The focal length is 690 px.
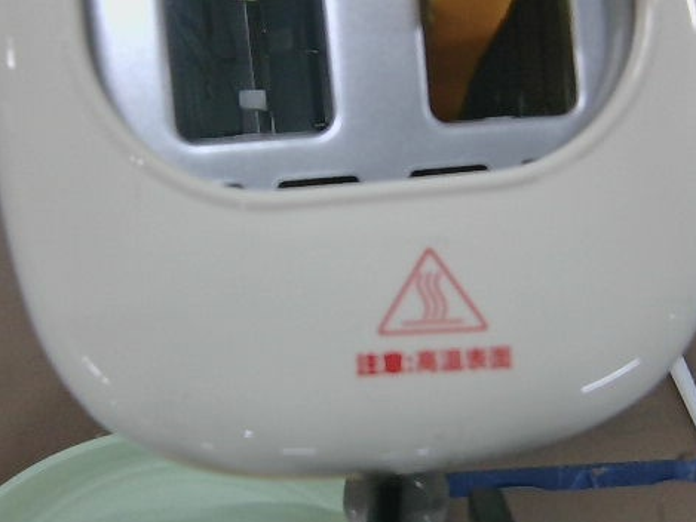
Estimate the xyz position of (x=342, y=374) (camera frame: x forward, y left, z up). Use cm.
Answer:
(11.0, 0.1, -1.8)

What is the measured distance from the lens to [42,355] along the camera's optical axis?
0.262 metres

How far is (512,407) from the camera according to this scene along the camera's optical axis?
11.2 centimetres

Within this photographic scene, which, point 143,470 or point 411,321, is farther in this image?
point 143,470

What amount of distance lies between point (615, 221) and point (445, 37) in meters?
0.043

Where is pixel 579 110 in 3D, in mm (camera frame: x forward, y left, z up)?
(116, -40, 26)

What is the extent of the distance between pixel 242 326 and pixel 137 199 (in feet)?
0.085

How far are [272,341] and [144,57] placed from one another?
0.166 feet

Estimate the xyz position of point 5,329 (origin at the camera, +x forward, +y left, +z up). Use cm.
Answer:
(26.1, 12.7, -2.6)

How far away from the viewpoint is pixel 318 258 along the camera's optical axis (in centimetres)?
11.0

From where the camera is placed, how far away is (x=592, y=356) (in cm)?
11.2

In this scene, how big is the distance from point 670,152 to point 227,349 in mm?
80

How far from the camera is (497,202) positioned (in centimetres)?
11.2

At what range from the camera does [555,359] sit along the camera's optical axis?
0.366ft

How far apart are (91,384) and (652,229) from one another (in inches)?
3.78

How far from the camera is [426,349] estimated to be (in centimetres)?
11.0

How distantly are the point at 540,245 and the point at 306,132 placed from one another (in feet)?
0.146

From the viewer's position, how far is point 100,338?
0.111 m

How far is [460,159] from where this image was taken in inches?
4.55

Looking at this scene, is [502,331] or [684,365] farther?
[684,365]

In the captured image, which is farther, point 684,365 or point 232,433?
point 684,365
